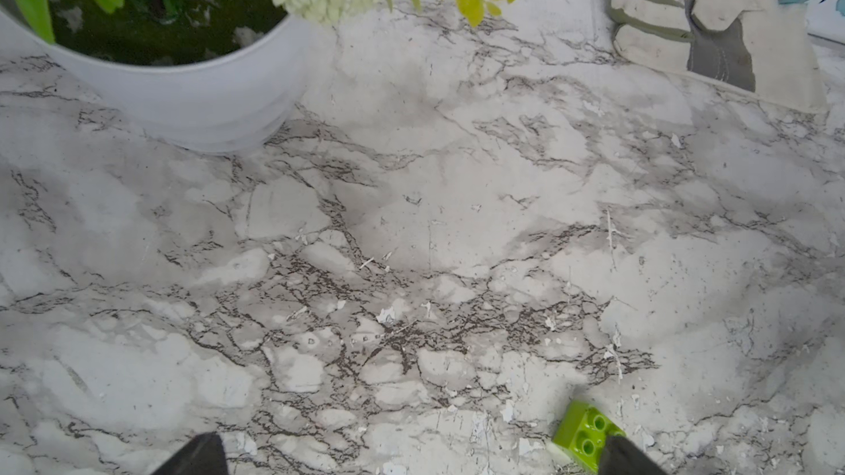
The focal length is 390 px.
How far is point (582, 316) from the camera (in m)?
0.281
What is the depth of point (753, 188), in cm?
34.3
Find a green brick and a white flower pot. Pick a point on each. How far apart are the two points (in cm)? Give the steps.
Green brick: pixel (585, 428), depth ≈ 24.5 cm
White flower pot: pixel (214, 105), depth ≈ 16.8 cm
Difference in the image plane ≈ 25.9 cm
Depth difference = 24.5 - 16.8 = 7.7 cm
Straight-line distance = √(difference in the image plane² + depth difference²) = √(25.9² + 7.7²) = 27.0 cm
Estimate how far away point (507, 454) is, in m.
0.248
